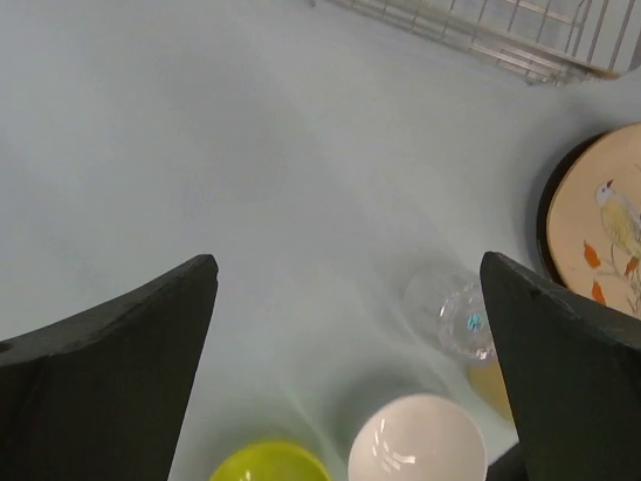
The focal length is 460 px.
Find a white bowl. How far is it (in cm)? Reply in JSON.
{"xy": [417, 454], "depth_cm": 43.1}
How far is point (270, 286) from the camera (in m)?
0.428
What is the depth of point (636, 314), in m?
0.439
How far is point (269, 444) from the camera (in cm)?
40.0
